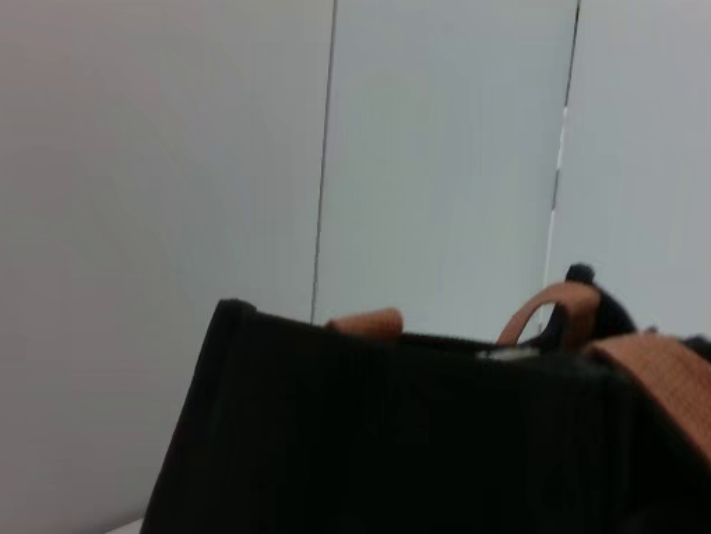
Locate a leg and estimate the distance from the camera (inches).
not in frame
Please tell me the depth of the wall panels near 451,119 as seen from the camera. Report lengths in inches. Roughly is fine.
about 30 inches
